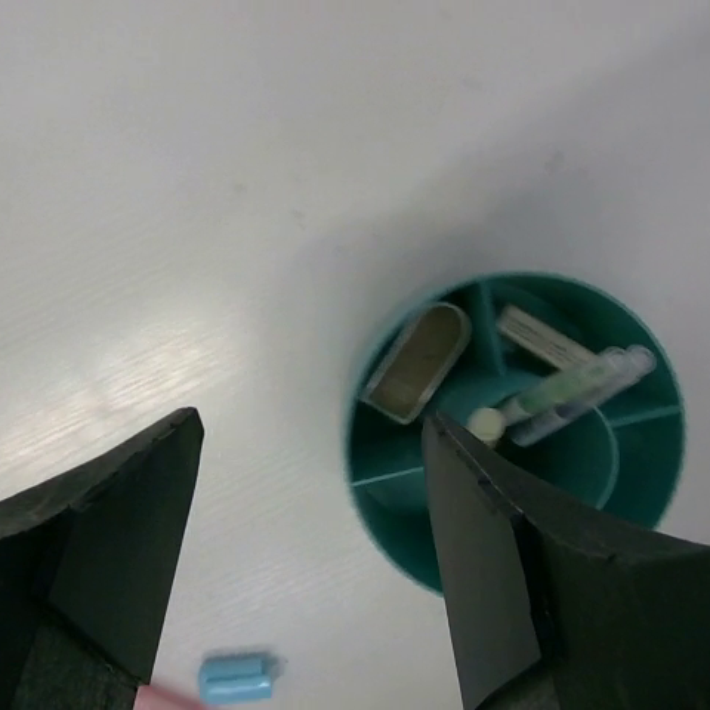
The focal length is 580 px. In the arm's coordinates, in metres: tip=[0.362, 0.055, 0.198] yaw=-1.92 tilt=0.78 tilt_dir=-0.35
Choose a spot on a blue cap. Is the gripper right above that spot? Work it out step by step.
Blue cap: at (231, 679)
Going straight down, the gripper lands at: (323, 355)
Offset right in the image ≈ -0.054 m
Offset up in the image ≈ -0.193 m
Image right, in the arm's axes = (cos(yaw), sin(yaw)) = (cos(-1.92), sin(-1.92)) = (-0.342, -0.940)
Image up, in the arm's axes = (-sin(yaw), cos(yaw)) = (0.940, -0.342)
Move = offset right × image right + offset up × image up = -0.054 × (-0.342, -0.940) + (-0.193) × (0.940, -0.342) = (-0.163, 0.117) m
Target = tip + move = (0.362, 0.055) + (-0.163, 0.117) = (0.199, 0.172) m
Distance to move = √((-0.163)² + 0.117²) = 0.201 m
Lined up (within 0.02 m)? 0.201 ≥ 0.02, so no
